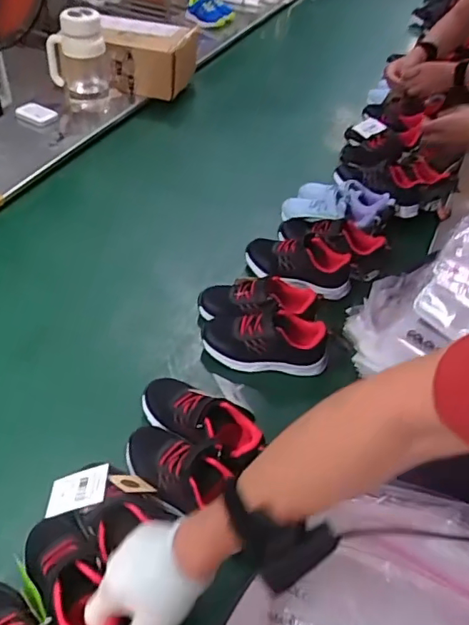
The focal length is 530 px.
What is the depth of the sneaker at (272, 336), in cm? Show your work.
Edges: (201, 334), (327, 343)
Physical size parallel to the image plane ~ 19.2 cm
Apparent size = sqrt((327 - 201)**2 + (343 - 334)**2) = 126 px
Depth = focal length * physical size / apparent size = 530 * 19.2 / 126 = 80.8 cm
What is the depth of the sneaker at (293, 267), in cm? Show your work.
Edges: (246, 247), (350, 280)
Physical size parallel to the image plane ~ 19.3 cm
Apparent size = sqrt((350 - 246)**2 + (280 - 247)**2) = 109 px
Depth = focal length * physical size / apparent size = 530 * 19.3 / 109 = 93.8 cm
